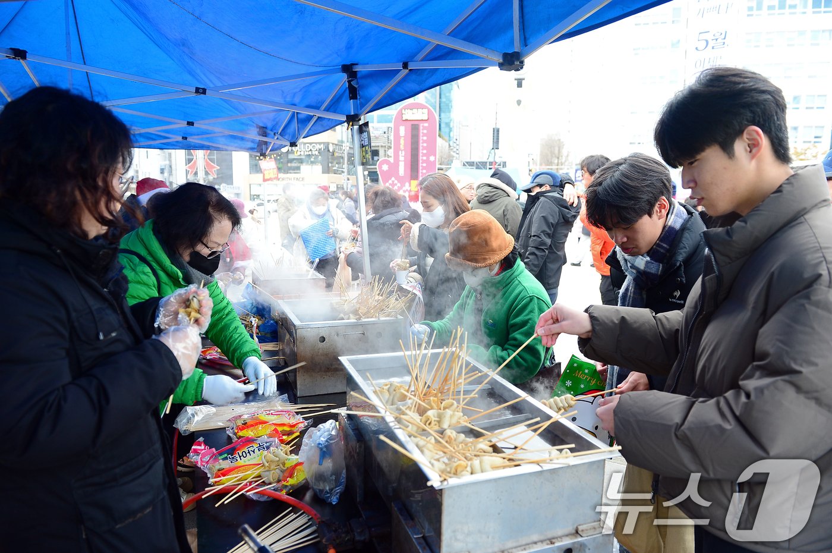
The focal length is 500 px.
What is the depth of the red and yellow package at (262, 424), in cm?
227.9
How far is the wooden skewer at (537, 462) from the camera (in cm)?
126.1
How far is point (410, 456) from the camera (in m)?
1.24
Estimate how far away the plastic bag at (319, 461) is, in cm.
182.9
